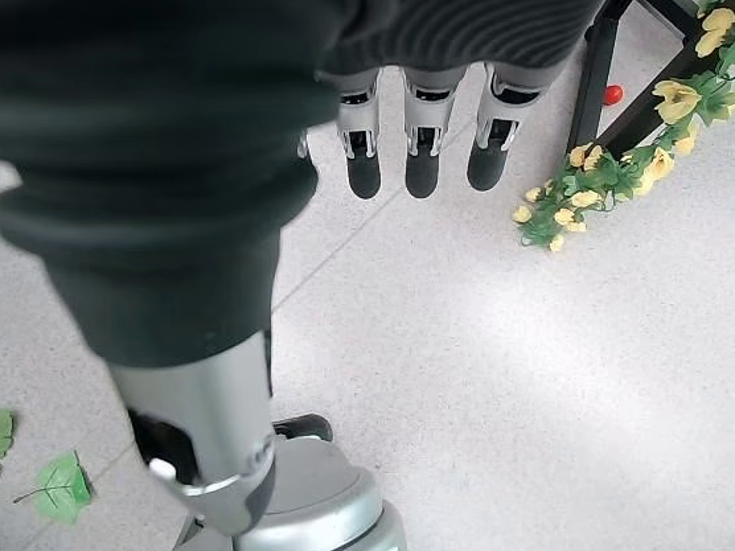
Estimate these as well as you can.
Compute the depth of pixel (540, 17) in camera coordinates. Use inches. Roughly 3.0 inches from the viewpoint.
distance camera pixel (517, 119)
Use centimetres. Estimated at 14.7 centimetres.
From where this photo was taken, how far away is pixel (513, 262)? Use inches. Close to 24.8 inches.
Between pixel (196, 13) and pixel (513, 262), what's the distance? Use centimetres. Best guess: 63.3 centimetres.
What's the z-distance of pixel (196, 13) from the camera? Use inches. About 1.7 inches.
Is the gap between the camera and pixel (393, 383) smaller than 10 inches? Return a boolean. False
